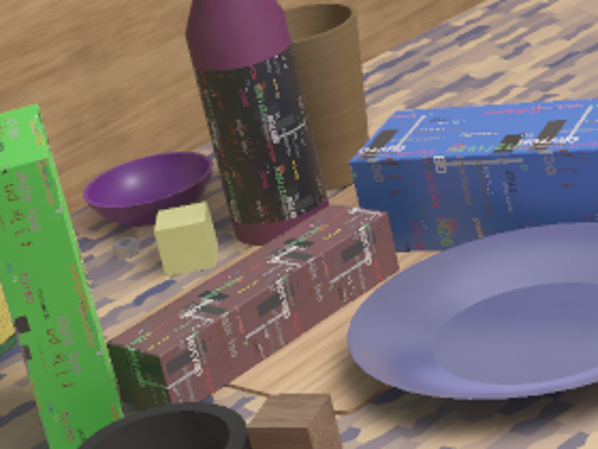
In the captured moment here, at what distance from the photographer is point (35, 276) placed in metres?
1.015

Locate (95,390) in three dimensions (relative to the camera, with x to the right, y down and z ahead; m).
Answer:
(-0.108, 0.087, 1.043)

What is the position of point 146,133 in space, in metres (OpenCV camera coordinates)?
(-0.133, -0.079, 1.724)

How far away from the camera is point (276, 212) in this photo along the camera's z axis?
4.119ft

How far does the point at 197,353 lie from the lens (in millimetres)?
1077

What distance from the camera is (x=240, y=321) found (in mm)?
1097

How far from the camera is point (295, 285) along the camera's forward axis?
1.125 metres

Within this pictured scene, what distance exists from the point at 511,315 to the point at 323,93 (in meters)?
0.266

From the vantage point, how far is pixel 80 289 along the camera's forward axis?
1.022 meters

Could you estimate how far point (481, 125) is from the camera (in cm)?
120.3

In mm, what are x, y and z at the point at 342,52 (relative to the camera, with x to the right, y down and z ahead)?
(29, -112, 1294)

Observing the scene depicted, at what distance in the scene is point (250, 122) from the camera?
1.232 metres

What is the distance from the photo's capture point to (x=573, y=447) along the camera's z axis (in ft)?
3.156
